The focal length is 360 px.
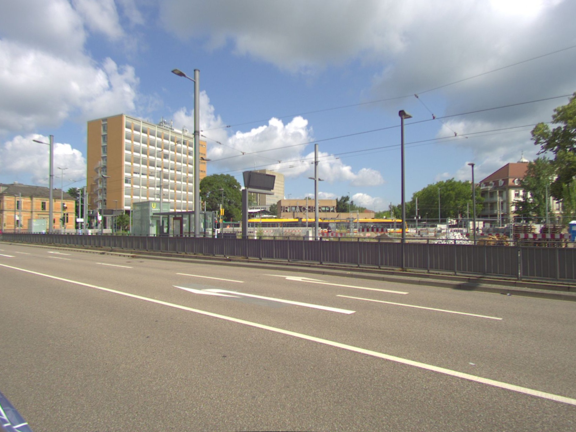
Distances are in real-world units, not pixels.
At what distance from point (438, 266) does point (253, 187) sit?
8076 millimetres

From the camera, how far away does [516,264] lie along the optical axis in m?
8.84

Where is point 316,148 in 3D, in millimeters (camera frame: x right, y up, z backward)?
(1959, 4582, -25238)

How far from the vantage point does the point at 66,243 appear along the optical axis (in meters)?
26.5

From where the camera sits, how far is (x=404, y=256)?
10.5 metres

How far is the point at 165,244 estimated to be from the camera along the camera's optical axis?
18208 millimetres

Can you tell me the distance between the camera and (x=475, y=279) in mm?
9223

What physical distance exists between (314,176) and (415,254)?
15.5 meters

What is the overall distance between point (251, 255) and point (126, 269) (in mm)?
4642

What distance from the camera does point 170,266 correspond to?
13.6 metres

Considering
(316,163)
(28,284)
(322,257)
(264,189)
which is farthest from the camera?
(316,163)

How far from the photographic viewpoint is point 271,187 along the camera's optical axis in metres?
16.0

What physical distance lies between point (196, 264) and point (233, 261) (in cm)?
161

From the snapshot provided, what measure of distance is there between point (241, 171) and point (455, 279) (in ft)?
29.7

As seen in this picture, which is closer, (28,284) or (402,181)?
(28,284)

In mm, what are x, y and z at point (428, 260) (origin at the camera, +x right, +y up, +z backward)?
(3868, -1202, -10069)

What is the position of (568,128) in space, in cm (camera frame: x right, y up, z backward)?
(4231, 1283, -5564)

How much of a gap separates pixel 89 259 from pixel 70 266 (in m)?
4.56

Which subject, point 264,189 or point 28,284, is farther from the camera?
point 264,189

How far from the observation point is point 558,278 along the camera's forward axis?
8.33 m

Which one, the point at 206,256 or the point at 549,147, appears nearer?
the point at 206,256

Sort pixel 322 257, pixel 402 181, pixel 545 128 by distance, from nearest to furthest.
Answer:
1. pixel 402 181
2. pixel 322 257
3. pixel 545 128

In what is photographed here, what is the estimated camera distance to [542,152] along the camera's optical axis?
54.9m
